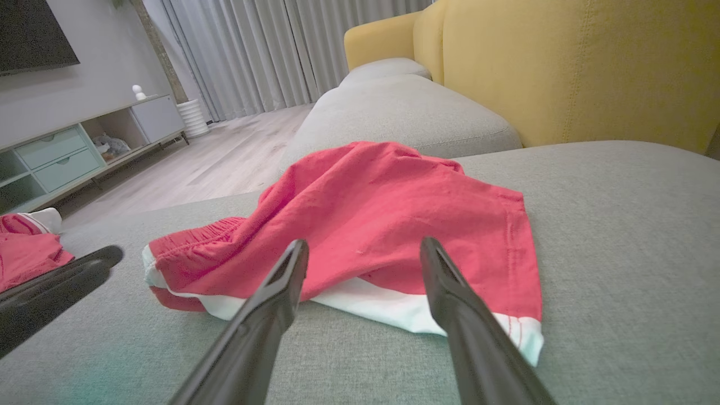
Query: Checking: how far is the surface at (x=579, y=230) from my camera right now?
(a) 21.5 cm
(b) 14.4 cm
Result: a
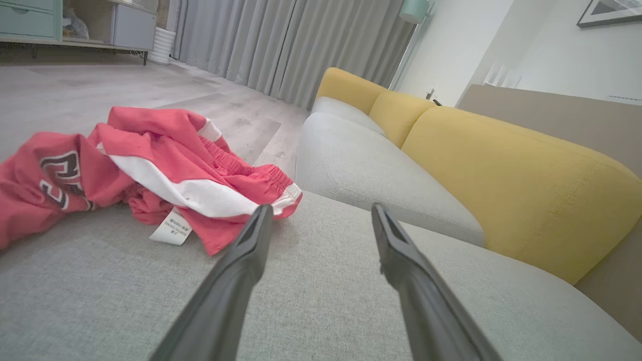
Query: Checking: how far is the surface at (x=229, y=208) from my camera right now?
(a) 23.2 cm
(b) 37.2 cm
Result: a
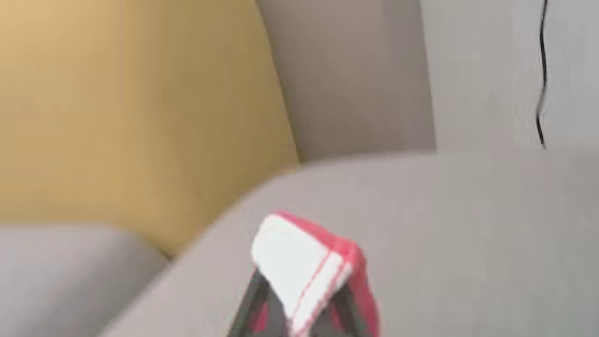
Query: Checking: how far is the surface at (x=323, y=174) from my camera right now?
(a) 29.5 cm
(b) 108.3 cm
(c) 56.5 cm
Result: c
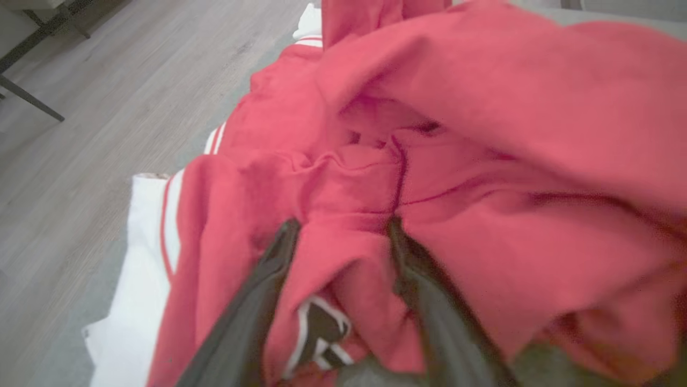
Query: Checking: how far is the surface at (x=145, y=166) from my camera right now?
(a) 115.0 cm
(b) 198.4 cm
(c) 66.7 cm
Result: c
